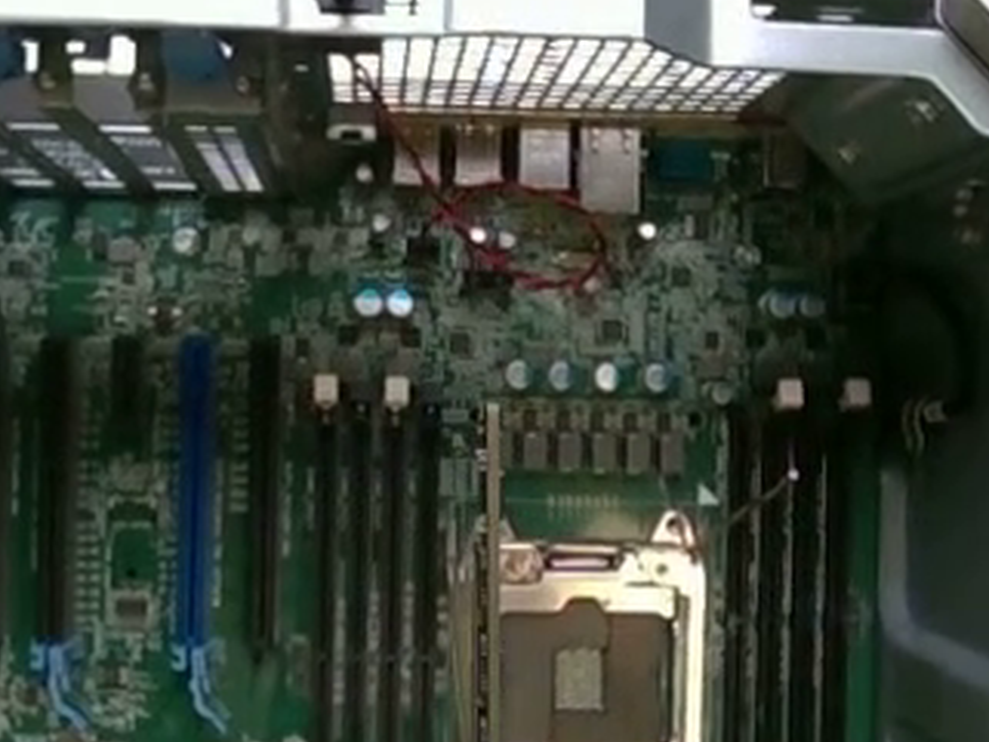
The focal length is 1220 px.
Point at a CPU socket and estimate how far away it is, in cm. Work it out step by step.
Pixel: (602, 620)
Opposite edges: (500, 678), (704, 678)
Span in pixels = 704 - 500 = 204 px
Physical span ≈ 6.2 cm
Depth = focal length * physical span / span in pixels = 1220 * 6.2 / 204 = 37.1 cm
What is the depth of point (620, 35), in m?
0.217
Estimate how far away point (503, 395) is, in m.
0.369
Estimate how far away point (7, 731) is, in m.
0.363
